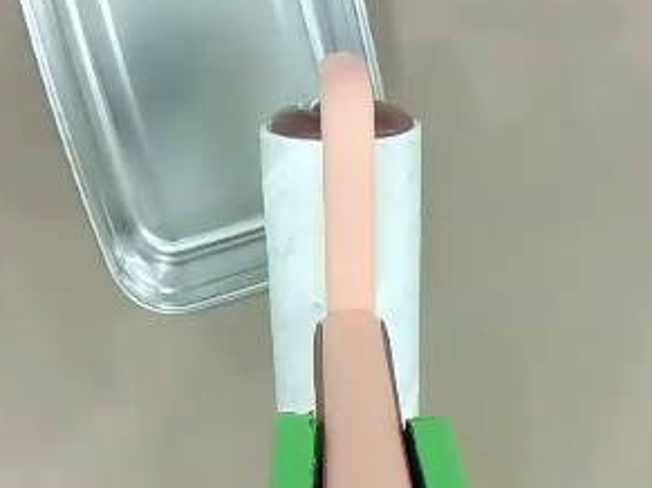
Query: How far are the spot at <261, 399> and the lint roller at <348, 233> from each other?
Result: 25.9 centimeters
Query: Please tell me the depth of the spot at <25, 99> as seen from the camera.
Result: 35.0 centimeters
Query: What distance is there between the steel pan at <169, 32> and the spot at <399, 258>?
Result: 19.6 centimeters
